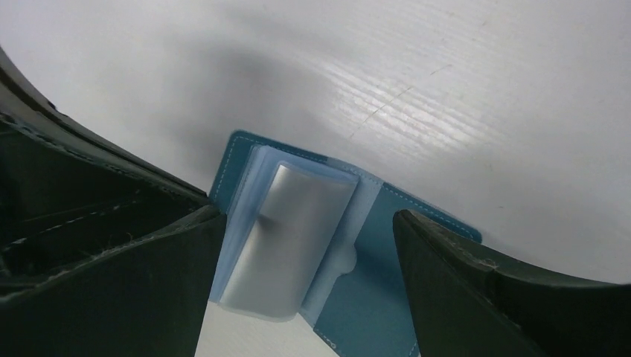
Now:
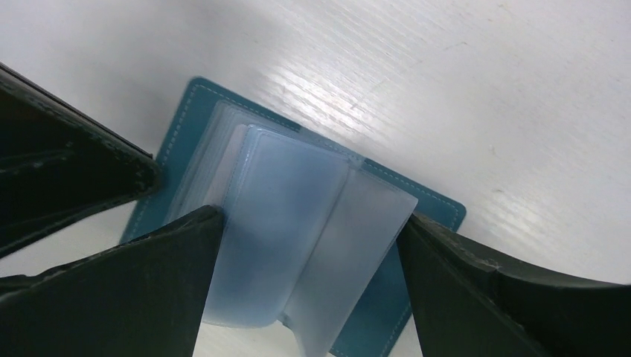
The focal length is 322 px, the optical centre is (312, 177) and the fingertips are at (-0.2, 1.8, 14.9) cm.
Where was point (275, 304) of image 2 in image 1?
[292, 299]
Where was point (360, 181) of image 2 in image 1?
[366, 197]
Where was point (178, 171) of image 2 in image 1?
[225, 205]
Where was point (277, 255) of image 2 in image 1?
[290, 255]
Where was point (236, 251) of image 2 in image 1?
[254, 254]
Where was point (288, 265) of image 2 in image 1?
[301, 265]
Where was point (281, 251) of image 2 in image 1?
[294, 252]
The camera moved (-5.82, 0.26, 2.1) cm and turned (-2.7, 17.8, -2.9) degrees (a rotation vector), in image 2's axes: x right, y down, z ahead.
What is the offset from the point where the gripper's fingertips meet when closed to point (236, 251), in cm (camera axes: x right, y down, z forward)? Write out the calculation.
Same point in image 1: (254, 254)
Lens distortion: small
Corrected for the turn = (254, 254) rotated by (2.7, -17.8, 2.9) degrees = (138, 240)
Disparity in x = 138 - 236 = -98 px
Pixels from centre = 138 - 312 = -174 px
Depth = (focal length * move right - pixels from centre * move ahead) / disparity = (322 * (-5.82) - (-174) * 2.1) / (-98) = (-1874.04 - (-365.4)) / (-98) = -1508.64 / (-98) = 15.4 cm
Right of the camera = (x - centre x) * depth / focal length = (236 - 312) * 15.4 / 322 = -3.6 cm
Down from the camera = (y - centre y) * depth / focal length = (251 - 177) * 15.4 / 322 = 3.5 cm
Offset = (right, down, depth) - fingertips = (-3.6, 3.5, 15.4) - (-0.2, 1.8, 14.9) = (-3.4, 1.7, 0.5) cm
If I closed now, would that point be between the fingertips? maybe
